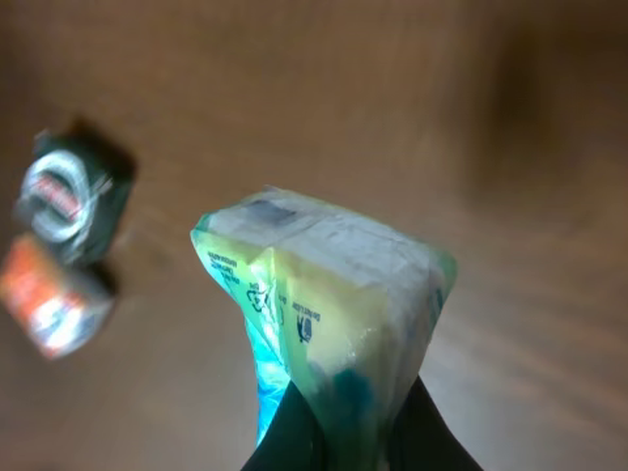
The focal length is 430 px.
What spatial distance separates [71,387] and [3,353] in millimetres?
80

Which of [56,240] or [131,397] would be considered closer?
[56,240]

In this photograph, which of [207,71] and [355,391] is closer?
[355,391]

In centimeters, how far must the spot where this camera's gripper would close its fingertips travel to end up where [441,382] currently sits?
14.8

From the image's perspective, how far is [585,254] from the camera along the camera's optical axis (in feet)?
0.62

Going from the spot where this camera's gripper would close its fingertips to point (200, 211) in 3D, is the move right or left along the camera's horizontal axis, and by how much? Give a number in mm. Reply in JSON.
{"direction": "left", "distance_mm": 77}

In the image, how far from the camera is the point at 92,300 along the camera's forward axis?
295 mm

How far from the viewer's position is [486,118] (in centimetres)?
19.8

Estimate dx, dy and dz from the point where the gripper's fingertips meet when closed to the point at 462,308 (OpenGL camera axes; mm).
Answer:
(70, -3, -119)

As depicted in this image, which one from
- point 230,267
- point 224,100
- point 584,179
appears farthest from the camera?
point 224,100

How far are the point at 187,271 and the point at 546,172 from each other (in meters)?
0.22

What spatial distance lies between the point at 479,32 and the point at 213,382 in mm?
257

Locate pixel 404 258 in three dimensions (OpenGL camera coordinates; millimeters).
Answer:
(19, -5, -86)

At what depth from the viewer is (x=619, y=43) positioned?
0.568 feet

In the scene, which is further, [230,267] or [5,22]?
[5,22]

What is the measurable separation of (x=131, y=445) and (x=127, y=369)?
6.0 centimetres

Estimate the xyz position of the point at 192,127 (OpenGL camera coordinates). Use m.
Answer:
(-0.074, 0.067, -0.268)

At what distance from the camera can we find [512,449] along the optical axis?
0.693 ft

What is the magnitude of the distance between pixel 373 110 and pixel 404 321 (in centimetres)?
16.8

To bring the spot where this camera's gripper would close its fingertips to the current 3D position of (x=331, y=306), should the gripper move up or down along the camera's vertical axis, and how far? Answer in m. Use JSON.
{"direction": "up", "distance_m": 0.022}

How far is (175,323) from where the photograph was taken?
0.957 ft

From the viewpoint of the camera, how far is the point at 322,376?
72mm

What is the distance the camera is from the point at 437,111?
207 mm

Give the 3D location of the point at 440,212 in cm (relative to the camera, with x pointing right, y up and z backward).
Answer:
(6.5, 1.2, -21.3)

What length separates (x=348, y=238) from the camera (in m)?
0.09

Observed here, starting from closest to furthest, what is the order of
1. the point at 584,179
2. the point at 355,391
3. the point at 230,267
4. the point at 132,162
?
the point at 355,391 < the point at 230,267 < the point at 584,179 < the point at 132,162
